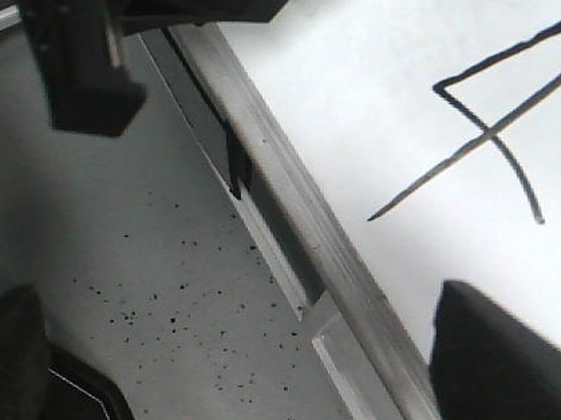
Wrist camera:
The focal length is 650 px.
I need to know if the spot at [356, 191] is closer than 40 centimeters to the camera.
yes
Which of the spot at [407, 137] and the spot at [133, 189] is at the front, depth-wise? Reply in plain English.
The spot at [407, 137] is nearer the lens.
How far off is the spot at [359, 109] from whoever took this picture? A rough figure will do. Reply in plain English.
Its depth is about 27 centimeters.
